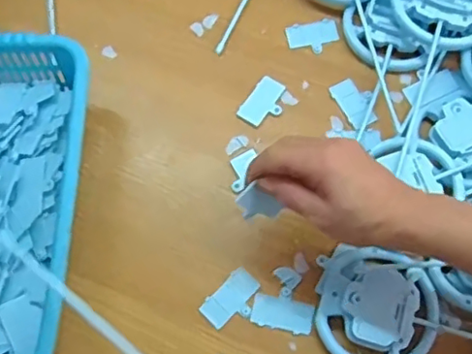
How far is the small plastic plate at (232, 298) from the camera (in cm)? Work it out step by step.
Opposite edges: (254, 278), (210, 323)
Actual span ≈ 5.4 cm
Apparent span = √((254 − 210)² + (323 − 278)²) = 63 px
Focal length ≈ 580 px
Depth = focal length × actual span / apparent span = 580 × 5.4 / 63 = 49.7 cm
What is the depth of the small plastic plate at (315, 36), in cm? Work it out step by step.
Opposite edges: (287, 43), (338, 32)
Actual span ≈ 5.4 cm
Apparent span = √((338 − 287)² + (43 − 32)²) = 52 px
Depth = focal length × actual span / apparent span = 580 × 5.4 / 52 = 60.2 cm
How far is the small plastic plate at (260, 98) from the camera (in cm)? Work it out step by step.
Opposite edges: (280, 83), (249, 124)
Actual span ≈ 5.1 cm
Apparent span = √((280 − 249)² + (124 − 83)²) = 51 px
Depth = focal length × actual span / apparent span = 580 × 5.1 / 51 = 58.0 cm
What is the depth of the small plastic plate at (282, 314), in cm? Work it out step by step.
Opposite edges: (252, 307), (312, 321)
Actual span ≈ 5.3 cm
Apparent span = √((312 − 252)² + (321 − 307)²) = 62 px
Depth = focal length × actual span / apparent span = 580 × 5.3 / 62 = 49.6 cm
